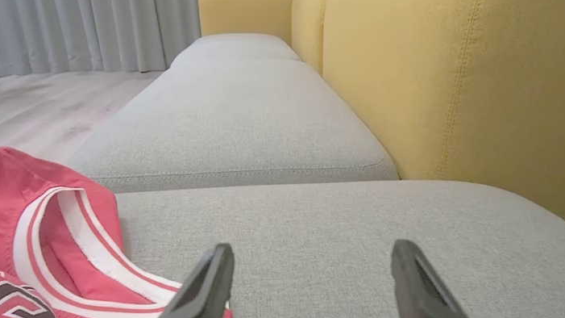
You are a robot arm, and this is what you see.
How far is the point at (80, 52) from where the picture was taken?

3679 mm.

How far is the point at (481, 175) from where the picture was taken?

590 mm.

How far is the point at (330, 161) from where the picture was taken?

635 mm.

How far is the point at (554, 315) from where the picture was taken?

248 mm.

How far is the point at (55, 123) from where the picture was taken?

2164 mm.

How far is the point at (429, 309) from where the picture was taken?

79 mm.

